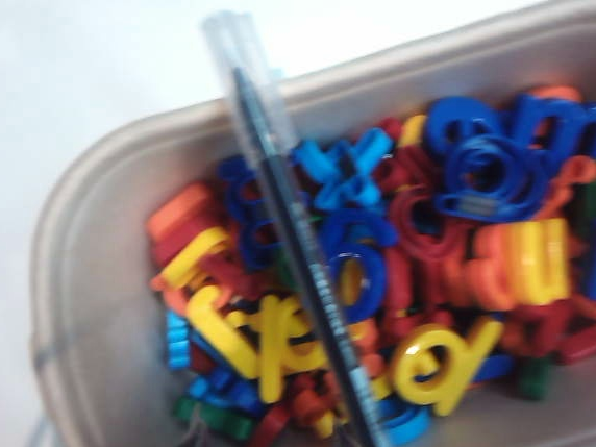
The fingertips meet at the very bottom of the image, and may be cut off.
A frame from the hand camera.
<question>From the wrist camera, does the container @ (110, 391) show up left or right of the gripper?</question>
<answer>left</answer>
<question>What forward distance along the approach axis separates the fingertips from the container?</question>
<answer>about 2.9 cm</answer>
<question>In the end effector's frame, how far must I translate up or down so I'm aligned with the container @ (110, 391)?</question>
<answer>2.1 cm down</answer>
